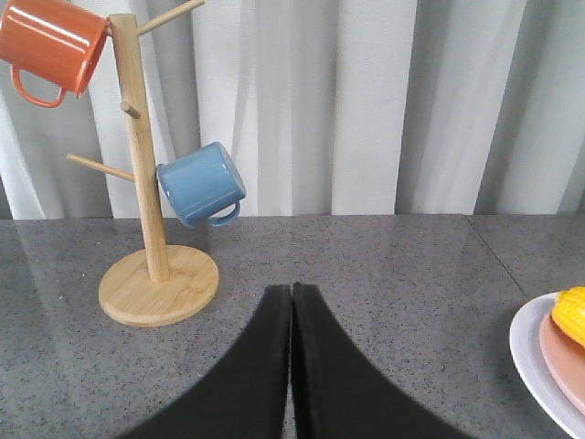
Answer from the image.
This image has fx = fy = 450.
**The white plate at (525, 345) is where the cup has to end up. Which way does it move, left or right?
(a) right
(b) left**
a

**Quick check: is the cup too wide for fingers that open to 0.04 meters?
(a) Yes
(b) No**
a

**Compared to the white plate at (525, 345), which way vertically is the cup in the image, down or up?
(a) up
(b) down**
a

